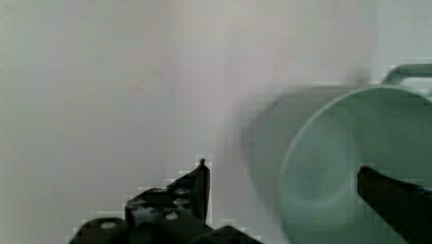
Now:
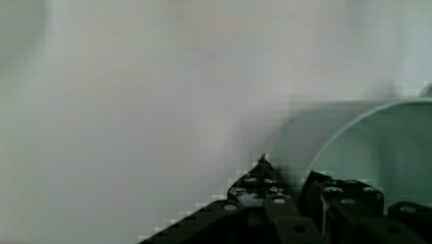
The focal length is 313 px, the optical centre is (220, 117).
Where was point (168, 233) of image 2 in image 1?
on the gripper
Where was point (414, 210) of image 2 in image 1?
on the gripper
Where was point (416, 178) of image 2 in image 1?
out of view
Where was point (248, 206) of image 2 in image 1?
on the gripper
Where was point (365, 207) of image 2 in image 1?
on the gripper
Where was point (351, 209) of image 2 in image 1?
on the gripper
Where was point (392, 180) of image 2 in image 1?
out of view
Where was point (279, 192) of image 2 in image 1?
on the gripper
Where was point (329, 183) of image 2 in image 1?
on the gripper
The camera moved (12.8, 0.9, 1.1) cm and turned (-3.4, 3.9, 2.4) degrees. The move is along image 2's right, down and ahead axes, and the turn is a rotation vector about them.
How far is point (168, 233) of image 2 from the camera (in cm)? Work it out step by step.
In image 1: it moves with the camera, so can't triangulate
Depth by eye ≈ 9.3 cm
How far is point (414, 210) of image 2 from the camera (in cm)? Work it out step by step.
In image 1: it moves with the camera, so can't triangulate
Depth by eye ≈ 10.8 cm
